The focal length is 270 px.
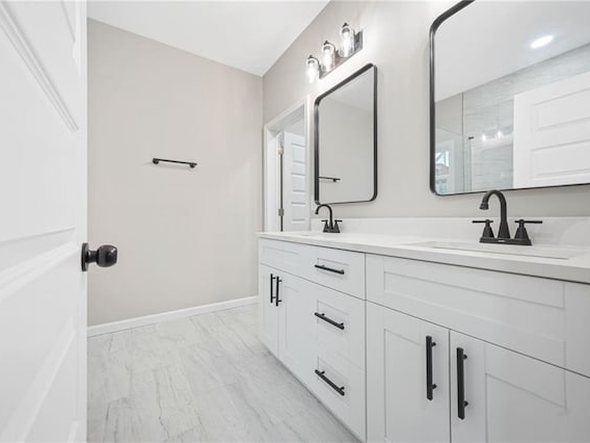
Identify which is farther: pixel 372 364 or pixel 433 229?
pixel 433 229

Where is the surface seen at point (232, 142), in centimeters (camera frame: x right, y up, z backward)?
(-66, 82, -280)

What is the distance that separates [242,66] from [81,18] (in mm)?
2484

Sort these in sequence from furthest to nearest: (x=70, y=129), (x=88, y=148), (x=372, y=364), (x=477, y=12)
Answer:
(x=88, y=148)
(x=477, y=12)
(x=372, y=364)
(x=70, y=129)

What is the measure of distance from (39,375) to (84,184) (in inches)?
18.3

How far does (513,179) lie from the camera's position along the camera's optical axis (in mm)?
1122

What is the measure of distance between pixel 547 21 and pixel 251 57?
7.52ft

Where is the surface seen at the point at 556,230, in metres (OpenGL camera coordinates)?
(0.94, -0.03, -1.02)

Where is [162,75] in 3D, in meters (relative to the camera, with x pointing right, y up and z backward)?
(-1.20, 1.31, -2.40)

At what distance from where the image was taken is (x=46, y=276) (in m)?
0.32

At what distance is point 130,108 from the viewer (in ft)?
7.36

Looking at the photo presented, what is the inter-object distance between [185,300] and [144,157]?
1337mm

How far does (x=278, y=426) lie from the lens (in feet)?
4.03

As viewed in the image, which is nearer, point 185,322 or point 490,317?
point 490,317

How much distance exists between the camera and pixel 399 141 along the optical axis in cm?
156

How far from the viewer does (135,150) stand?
7.42 feet

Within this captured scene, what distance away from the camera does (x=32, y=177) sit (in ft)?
0.90

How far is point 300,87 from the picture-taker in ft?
7.87

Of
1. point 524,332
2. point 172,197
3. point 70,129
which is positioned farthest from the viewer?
point 172,197

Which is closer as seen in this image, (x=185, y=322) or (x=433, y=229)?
(x=433, y=229)

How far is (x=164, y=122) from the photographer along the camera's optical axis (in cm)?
240

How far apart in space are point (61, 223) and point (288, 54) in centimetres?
267

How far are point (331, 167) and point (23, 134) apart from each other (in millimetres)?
1939
